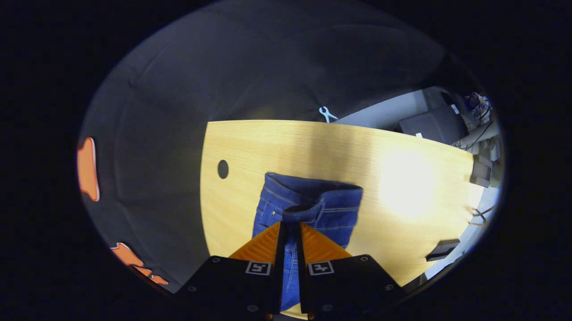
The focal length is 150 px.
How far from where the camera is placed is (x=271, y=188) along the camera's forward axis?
285mm

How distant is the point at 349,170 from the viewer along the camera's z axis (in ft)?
0.701

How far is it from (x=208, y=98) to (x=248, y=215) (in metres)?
0.438

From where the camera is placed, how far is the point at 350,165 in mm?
213

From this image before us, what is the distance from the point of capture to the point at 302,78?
511mm

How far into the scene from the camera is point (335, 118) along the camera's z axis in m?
0.877

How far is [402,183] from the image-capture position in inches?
6.55

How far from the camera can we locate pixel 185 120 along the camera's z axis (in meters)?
0.367

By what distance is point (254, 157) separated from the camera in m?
0.319

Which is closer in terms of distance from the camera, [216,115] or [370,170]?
[370,170]

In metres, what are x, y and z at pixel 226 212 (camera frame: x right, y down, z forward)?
(-0.180, 0.164, 0.381)

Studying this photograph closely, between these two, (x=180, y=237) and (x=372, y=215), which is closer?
(x=372, y=215)

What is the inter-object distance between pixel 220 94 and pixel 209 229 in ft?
1.900

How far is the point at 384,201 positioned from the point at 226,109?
564 mm

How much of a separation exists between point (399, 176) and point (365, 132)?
0.096 m

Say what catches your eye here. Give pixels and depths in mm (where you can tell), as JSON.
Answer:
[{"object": "black box", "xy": [431, 122]}, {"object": "waist", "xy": [313, 196], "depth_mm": 240}]

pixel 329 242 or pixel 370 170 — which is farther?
pixel 370 170

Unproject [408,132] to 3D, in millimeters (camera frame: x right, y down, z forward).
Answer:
(479, -143, 406)
